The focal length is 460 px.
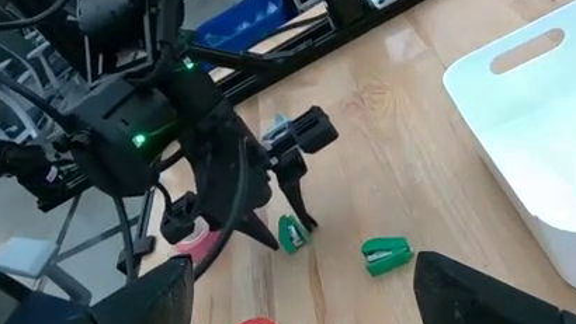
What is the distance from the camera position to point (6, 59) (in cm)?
353.6

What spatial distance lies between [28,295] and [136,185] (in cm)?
120.9

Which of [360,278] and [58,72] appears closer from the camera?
[360,278]

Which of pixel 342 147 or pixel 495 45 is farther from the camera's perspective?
pixel 342 147

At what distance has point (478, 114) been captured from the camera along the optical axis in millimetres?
407

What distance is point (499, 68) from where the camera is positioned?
43.7 centimetres

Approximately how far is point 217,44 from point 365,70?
1990mm

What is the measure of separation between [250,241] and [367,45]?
331 mm

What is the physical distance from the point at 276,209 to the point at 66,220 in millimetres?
2715

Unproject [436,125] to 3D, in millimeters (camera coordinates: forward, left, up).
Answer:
(469, -147, 36)

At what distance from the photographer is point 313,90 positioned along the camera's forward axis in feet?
2.09

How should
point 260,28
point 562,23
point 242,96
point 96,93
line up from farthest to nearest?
point 260,28 → point 242,96 → point 562,23 → point 96,93

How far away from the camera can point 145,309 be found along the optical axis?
7.2 centimetres

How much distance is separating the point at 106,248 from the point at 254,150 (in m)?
2.21

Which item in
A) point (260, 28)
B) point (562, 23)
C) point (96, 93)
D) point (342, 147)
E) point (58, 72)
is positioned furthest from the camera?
point (58, 72)

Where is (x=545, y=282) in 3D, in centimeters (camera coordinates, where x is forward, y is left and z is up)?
(30.9, -17.1, -8.1)

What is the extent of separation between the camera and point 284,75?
704 millimetres

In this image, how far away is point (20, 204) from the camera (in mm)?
3368

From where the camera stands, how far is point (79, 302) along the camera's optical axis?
118.0 cm

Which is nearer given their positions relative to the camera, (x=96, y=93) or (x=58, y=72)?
(x=96, y=93)

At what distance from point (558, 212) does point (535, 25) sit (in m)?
0.15

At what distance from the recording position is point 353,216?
0.43m

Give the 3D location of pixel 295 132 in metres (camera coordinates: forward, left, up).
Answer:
(0.397, -0.006, 0.025)
